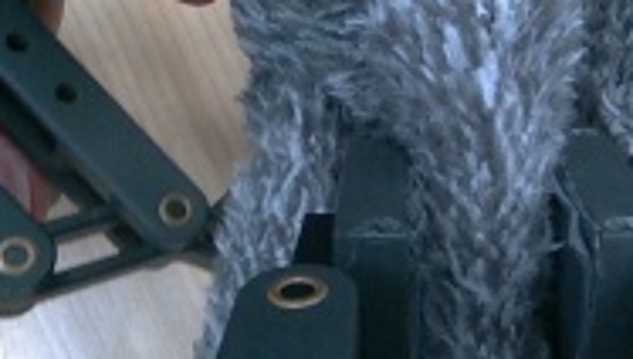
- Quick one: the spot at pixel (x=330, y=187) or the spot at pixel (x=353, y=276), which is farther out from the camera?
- the spot at pixel (x=330, y=187)
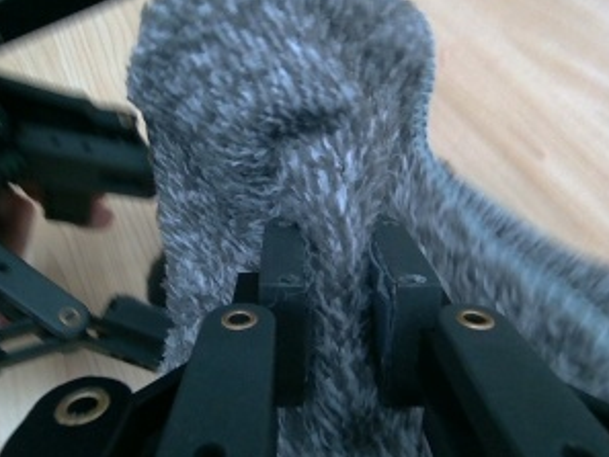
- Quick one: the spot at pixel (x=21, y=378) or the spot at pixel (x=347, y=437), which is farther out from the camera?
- the spot at pixel (x=21, y=378)
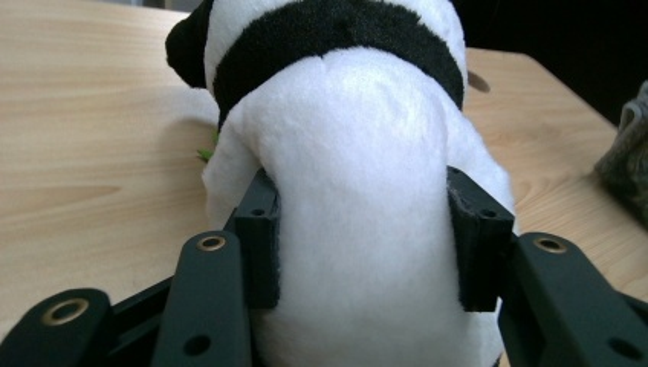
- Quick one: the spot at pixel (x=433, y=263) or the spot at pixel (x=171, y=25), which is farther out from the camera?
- the spot at pixel (x=171, y=25)
